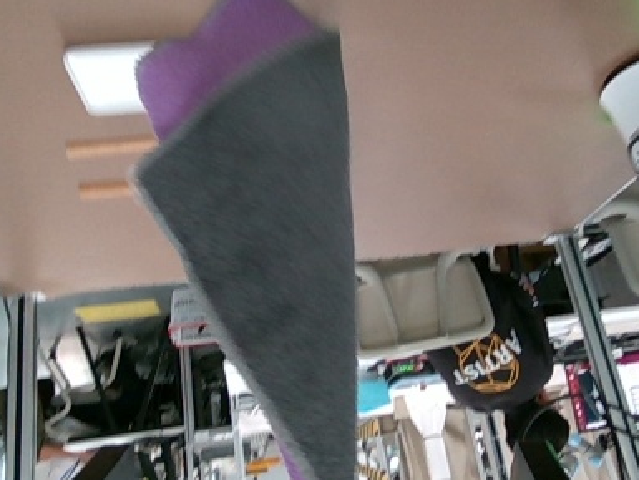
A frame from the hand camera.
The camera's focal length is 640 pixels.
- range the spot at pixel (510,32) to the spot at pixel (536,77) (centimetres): 10.8
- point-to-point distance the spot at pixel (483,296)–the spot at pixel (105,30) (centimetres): 140.0
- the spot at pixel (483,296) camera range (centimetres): 179.7
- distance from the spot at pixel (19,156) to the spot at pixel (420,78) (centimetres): 49.8
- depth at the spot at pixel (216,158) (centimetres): 23.7
